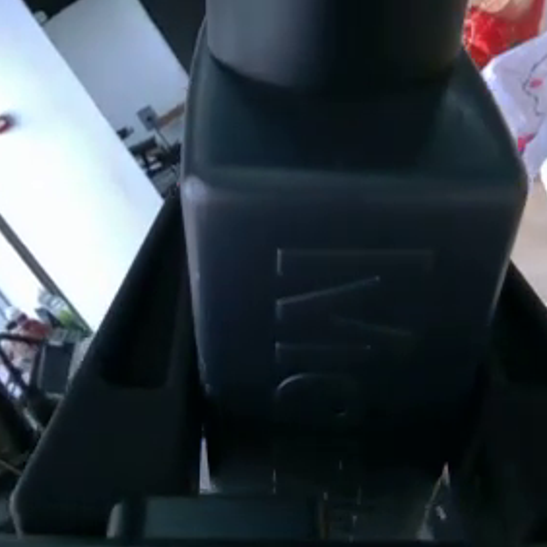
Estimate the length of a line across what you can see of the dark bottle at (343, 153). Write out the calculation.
Actual span ~ 3.4 cm
Edge pixels: (185, 153), (514, 153)
Span in the image = 514 - 185 = 329 px
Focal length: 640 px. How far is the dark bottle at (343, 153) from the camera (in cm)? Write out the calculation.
Distance = focal length * actual span / span in the image = 640 * 3.4 / 329 = 6.6 cm
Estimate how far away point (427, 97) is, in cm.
7.1
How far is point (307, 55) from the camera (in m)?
0.07
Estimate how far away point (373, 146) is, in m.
0.07
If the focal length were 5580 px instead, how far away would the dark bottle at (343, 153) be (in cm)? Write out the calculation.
Distance = focal length * actual span / span in the image = 5580 * 3.4 / 329 = 57.7 cm
